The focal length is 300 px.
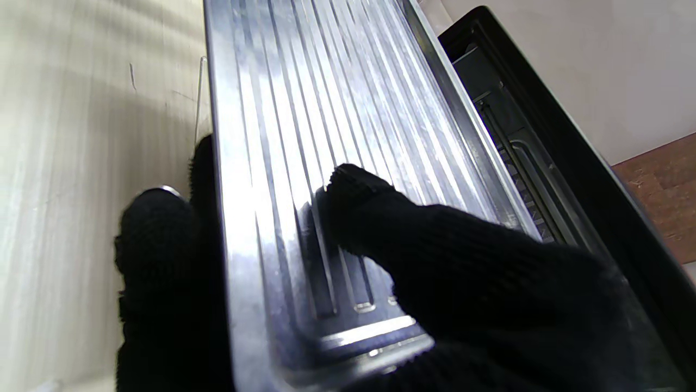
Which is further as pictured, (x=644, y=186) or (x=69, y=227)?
(x=644, y=186)

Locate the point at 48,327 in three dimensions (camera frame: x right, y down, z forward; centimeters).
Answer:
(-11.7, 5.4, 11.8)

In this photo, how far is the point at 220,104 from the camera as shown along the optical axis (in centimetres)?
8.9

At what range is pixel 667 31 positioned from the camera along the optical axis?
40.2 centimetres

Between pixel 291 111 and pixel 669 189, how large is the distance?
53.4 cm

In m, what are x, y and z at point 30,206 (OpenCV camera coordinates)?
(-0.136, 0.005, 0.130)

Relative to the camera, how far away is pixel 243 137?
0.088 m

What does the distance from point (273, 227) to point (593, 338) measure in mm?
73

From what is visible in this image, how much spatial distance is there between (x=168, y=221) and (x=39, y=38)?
190 mm

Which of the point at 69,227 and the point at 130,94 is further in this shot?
the point at 130,94

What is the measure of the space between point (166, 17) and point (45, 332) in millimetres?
238

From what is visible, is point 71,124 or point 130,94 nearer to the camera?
point 71,124

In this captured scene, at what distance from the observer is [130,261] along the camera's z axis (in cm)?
6.1

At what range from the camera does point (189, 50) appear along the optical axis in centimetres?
24.5

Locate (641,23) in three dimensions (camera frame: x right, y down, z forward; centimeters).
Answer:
(44.8, -25.0, 42.2)

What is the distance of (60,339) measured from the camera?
0.392ft

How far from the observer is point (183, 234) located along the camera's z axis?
6.4 cm

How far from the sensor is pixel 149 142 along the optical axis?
18.5 centimetres

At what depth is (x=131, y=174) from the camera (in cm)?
16.8

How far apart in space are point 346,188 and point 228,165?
0.034 metres

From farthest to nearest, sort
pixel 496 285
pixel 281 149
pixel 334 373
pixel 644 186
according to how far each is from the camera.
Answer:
pixel 644 186 → pixel 281 149 → pixel 334 373 → pixel 496 285

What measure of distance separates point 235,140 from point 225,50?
1.47 inches

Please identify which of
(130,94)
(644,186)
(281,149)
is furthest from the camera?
(644,186)
